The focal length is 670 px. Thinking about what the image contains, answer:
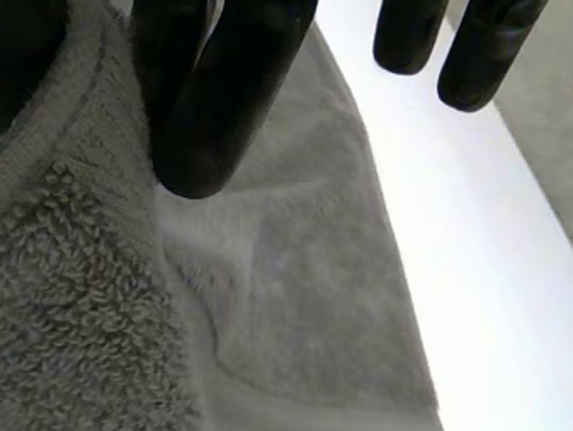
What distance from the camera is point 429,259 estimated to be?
57.8 cm

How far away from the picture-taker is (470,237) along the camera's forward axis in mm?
637

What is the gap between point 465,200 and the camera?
670mm

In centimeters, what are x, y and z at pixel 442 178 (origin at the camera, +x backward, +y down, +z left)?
(-66.6, -3.4, -14.7)

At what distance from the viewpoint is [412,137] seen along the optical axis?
67.5 cm

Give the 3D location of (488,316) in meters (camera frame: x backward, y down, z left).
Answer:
(-0.584, 0.085, -0.168)

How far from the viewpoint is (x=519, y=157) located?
0.81 meters

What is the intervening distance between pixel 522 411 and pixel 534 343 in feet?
0.28

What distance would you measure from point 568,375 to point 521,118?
336 millimetres

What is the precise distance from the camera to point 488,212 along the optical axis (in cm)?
68.6

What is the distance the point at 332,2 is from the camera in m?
0.72

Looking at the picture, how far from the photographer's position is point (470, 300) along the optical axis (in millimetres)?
580
